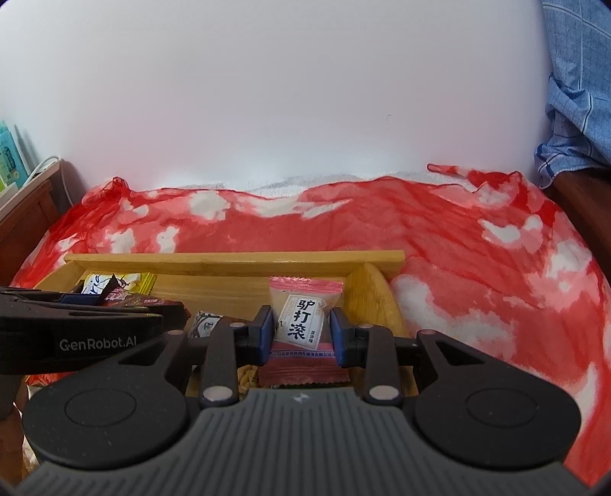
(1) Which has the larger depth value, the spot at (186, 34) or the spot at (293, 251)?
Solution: Probably the spot at (186, 34).
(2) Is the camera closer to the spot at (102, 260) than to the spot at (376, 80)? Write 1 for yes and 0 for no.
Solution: 1
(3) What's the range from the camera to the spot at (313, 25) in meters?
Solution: About 0.30 m from the camera.
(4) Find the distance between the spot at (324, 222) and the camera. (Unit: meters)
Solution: 0.30 m.
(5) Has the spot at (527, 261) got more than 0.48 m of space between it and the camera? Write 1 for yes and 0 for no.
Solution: 0
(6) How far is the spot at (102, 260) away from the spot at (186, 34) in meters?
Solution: About 0.34 m.
